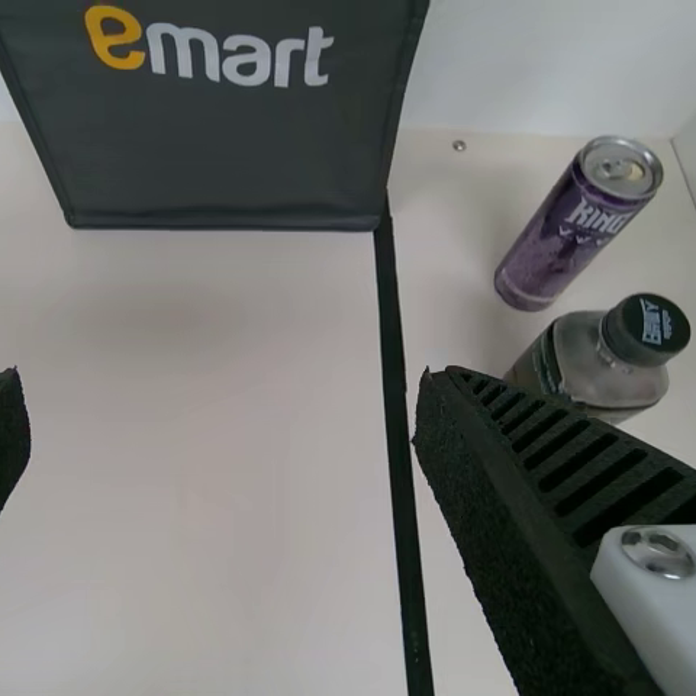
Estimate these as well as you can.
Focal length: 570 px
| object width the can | 5.6 cm |
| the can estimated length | 15.7 cm |
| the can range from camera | 40.0 cm |
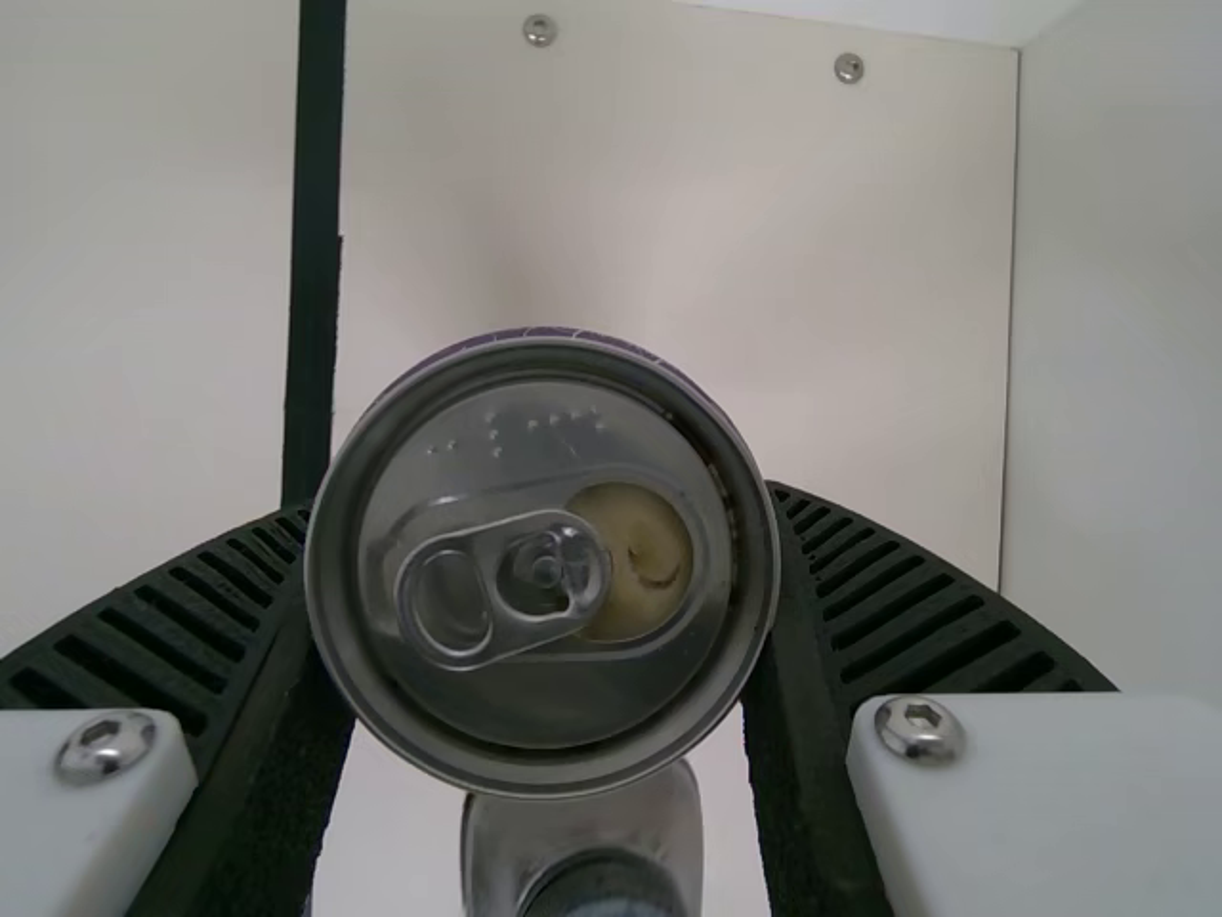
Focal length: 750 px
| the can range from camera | 8.9 cm |
